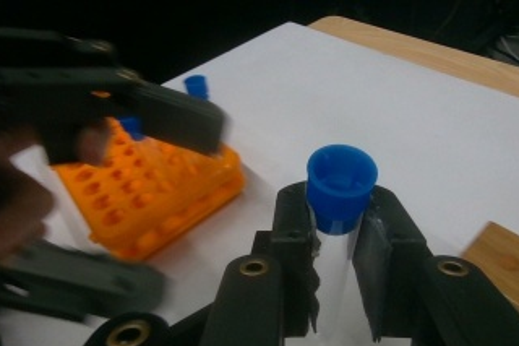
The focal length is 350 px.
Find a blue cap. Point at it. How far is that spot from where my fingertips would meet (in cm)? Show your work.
Where the fingertips would meet: pixel (325, 215), depth ≈ 11.2 cm
Blue cap: pixel (343, 168), depth ≈ 7.4 cm
Ahead = object depth - fingertip depth = 7.4 - 11.2 = -3.8 cm
Right of the fingertips ≈ 0.1 cm
Down from the fingertips ≈ -1.2 cm
Distance = sqrt(ahead^2 + right^2 + down^2) = sqrt((-3.8)^2 + 0.1^2 + (-1.2)^2) = 4.0 cm
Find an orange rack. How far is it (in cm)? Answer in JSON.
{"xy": [158, 185], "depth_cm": 28.3}
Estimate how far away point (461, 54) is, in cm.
49.1
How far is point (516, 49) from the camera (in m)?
1.625
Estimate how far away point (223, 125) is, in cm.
16.1
